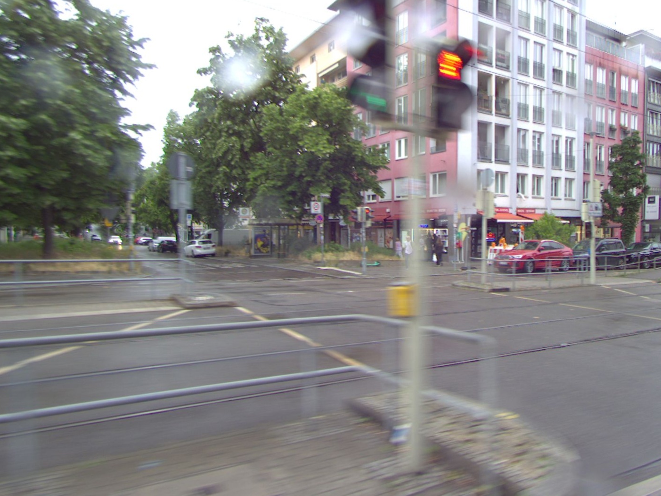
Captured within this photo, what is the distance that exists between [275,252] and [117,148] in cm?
1605

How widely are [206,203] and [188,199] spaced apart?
1299 inches

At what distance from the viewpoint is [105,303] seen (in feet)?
32.8

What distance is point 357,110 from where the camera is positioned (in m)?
2.84

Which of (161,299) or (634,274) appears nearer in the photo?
(161,299)

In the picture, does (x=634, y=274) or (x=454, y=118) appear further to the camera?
(x=634, y=274)

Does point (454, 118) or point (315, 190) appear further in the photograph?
point (315, 190)

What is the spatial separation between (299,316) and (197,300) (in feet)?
8.25

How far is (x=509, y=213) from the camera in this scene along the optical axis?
28445 mm

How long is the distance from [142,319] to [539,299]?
8.92 metres

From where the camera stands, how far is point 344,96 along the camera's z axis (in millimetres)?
2827

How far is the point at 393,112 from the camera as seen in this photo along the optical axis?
279cm

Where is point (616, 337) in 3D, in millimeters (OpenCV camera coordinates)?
(4488, 1357, 6928)

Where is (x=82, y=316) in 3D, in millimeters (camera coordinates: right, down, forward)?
(-4306, 1149, 8529)

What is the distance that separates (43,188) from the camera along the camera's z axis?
18039 millimetres

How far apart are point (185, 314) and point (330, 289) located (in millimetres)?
5023

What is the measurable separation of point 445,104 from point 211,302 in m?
8.11

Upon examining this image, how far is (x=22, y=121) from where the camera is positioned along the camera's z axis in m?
16.8

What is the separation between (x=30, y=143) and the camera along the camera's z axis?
17.1 m

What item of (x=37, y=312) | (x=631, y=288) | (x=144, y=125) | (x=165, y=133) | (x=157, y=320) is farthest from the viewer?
(x=165, y=133)

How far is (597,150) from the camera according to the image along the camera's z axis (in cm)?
3588

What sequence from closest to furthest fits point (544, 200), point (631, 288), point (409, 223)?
point (409, 223) → point (631, 288) → point (544, 200)

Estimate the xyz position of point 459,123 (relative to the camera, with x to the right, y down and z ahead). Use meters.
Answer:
(0.83, -0.77, 2.93)
